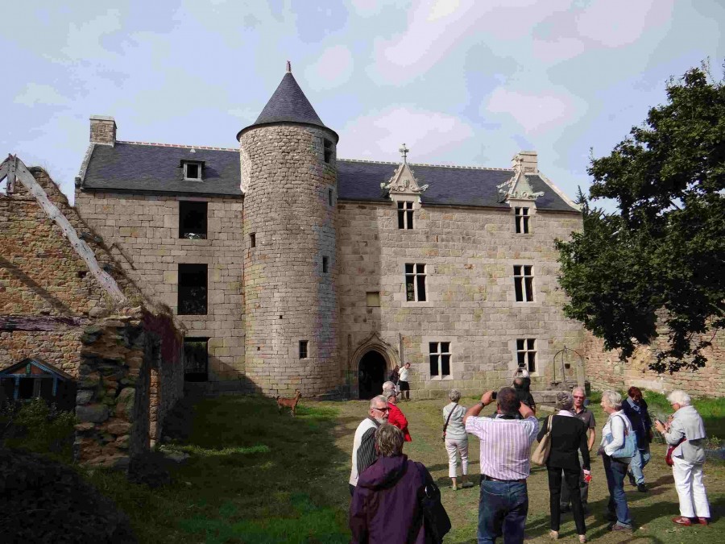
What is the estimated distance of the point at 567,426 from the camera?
6.36 m

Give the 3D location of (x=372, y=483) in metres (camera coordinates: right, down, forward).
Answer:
(0.07, 1.47, 3.78)

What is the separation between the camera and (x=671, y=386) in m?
19.0

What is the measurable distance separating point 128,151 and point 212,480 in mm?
17078

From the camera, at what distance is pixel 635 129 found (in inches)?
482

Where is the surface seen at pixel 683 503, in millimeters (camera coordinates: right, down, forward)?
(3926, 2828, 6664)

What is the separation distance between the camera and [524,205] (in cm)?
2433

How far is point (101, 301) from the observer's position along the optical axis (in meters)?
14.1

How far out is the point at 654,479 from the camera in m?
9.18

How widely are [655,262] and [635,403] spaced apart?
3.37 metres

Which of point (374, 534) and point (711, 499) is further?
point (711, 499)

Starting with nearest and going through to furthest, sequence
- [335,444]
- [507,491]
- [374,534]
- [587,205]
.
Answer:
[374,534], [507,491], [335,444], [587,205]

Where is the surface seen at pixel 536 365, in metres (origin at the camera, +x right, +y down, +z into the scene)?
(7.55, 4.05, 23.59)

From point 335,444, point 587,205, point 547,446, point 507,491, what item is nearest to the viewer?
point 507,491

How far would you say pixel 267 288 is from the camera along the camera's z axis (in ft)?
65.7

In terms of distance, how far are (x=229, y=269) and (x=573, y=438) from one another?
16576 millimetres

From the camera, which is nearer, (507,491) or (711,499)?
(507,491)

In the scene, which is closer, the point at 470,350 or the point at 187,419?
the point at 187,419

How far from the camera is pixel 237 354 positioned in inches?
806

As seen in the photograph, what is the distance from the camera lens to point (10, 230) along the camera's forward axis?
1389 cm

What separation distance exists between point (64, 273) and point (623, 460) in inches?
530

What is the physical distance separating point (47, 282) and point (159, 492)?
8055 millimetres

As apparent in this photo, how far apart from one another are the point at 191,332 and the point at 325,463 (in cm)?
1071
